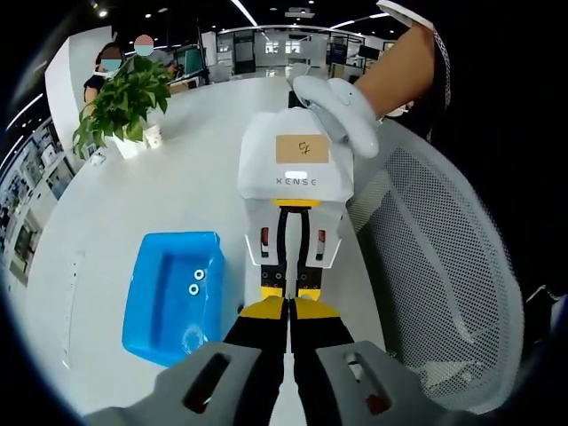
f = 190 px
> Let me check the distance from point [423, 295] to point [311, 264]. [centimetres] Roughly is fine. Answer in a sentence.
The actual distance between point [423, 295] and point [311, 264] is close to 17 centimeters.
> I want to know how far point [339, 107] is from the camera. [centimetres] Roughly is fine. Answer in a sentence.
The scene depth at point [339, 107] is 8 centimeters.
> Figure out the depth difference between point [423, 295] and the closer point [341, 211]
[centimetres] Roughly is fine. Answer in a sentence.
The camera's distance to point [423, 295] is greater than its distance to point [341, 211] by 3 centimeters.
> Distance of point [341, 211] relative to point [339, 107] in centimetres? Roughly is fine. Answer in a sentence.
In the real scene, point [339, 107] and point [341, 211] are separated by 9 centimeters, point to point.
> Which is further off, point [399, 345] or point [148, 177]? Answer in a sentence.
Between point [148, 177] and point [399, 345], the one that lies farther from the camera is point [148, 177].
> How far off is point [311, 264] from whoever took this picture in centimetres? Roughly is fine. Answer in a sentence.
The range from the camera to point [311, 264] is 16 centimeters.
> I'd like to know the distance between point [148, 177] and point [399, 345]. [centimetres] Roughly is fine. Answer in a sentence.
The estimated distance from point [399, 345] to point [148, 177] is 61 centimeters.
